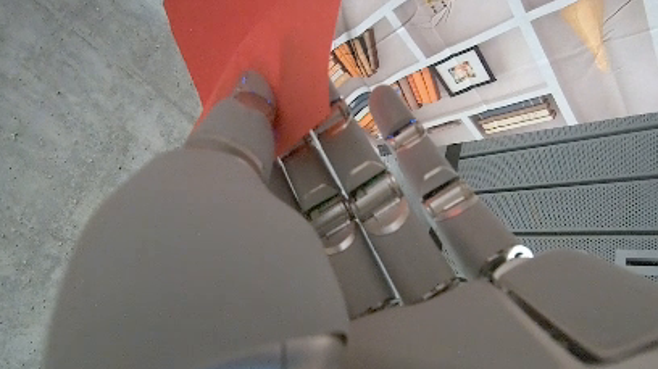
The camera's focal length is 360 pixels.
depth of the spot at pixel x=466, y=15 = 65 centimetres.
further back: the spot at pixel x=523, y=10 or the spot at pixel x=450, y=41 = The spot at pixel x=450, y=41.
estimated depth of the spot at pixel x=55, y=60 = 72 centimetres.
